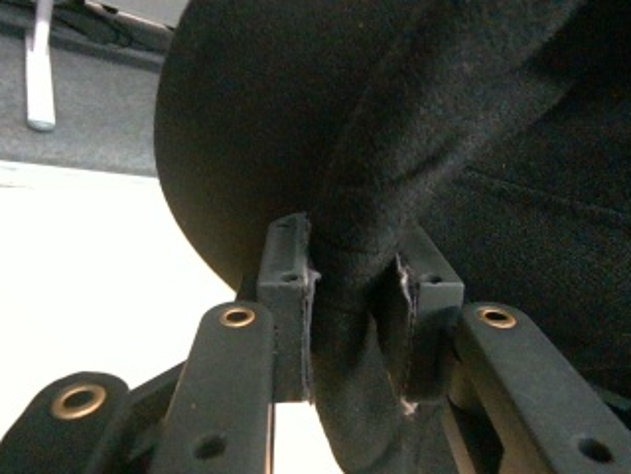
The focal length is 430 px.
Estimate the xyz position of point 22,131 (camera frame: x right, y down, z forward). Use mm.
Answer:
(-826, -297, 1171)

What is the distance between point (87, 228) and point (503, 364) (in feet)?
1.34

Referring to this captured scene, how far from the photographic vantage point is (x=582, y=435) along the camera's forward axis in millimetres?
50

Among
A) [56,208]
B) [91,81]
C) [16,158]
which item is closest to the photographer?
[56,208]

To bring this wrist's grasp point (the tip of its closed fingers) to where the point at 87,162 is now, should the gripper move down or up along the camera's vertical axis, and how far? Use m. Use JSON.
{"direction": "up", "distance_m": 0.223}

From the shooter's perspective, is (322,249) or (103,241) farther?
(103,241)

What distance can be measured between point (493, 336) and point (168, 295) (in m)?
0.36

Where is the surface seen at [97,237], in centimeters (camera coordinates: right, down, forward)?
(-20.3, 0.1, 39.0)

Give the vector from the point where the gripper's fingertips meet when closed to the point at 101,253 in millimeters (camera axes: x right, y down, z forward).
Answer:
(-201, 8, 269)

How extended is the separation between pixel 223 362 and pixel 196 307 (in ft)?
1.17

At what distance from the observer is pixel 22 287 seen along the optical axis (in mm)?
326

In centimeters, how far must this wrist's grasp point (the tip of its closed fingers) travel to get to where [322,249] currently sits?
2.5

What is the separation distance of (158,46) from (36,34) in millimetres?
558

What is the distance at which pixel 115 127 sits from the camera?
4.526 ft

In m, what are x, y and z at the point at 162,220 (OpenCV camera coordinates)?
(-0.161, -0.018, 0.446)

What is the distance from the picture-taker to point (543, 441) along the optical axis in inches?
1.95

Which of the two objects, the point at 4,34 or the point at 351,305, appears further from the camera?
the point at 4,34

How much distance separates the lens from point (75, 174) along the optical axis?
1166mm

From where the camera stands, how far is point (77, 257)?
0.37m

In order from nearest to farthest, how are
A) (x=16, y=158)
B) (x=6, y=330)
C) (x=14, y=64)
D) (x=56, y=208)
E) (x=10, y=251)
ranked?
(x=6, y=330), (x=10, y=251), (x=56, y=208), (x=16, y=158), (x=14, y=64)

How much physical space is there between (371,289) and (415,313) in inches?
0.54

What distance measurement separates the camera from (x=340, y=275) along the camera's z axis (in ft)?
0.29

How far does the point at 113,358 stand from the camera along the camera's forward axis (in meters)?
0.33

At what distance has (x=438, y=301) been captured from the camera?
78 mm

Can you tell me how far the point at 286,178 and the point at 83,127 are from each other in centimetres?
141.0

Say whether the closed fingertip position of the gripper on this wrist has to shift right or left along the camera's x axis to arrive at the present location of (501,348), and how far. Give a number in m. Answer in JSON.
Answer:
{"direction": "right", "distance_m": 0.022}

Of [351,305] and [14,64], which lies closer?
[351,305]
